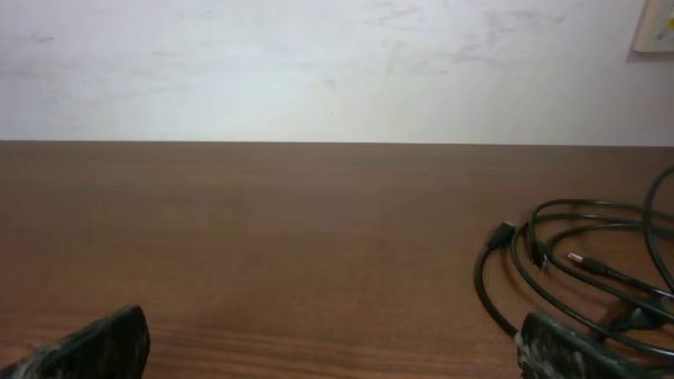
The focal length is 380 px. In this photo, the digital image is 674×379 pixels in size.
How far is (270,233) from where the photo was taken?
41.7 centimetres

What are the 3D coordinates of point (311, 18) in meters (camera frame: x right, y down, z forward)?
(-0.036, -0.244, 0.544)

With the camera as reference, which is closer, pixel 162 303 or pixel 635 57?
pixel 162 303

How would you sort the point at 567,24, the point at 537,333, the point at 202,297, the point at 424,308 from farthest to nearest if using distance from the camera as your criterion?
the point at 567,24 → the point at 202,297 → the point at 424,308 → the point at 537,333

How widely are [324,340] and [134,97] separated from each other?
539 mm

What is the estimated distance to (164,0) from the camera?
21.73 inches

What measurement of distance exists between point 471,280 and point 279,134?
0.40 m

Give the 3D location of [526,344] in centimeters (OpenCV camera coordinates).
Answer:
(4.6, 3.8, 9.2)

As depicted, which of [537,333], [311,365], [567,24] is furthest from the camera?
[567,24]

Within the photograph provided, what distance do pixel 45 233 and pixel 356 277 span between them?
14.23 inches

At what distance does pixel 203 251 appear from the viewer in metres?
0.39

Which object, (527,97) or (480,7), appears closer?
(480,7)

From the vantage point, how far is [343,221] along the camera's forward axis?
17.04 inches

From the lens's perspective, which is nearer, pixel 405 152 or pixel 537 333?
pixel 537 333

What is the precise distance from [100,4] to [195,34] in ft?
0.47

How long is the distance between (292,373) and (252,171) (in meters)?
0.34

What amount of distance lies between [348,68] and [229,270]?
13.85 inches

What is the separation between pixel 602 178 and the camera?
0.50 meters

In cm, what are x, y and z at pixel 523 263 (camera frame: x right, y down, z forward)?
(17.9, 7.1, 36.4)

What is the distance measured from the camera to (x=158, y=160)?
0.60 metres

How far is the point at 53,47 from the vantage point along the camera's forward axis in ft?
1.97

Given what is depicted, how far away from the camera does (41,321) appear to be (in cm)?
31.7

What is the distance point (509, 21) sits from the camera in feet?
1.72
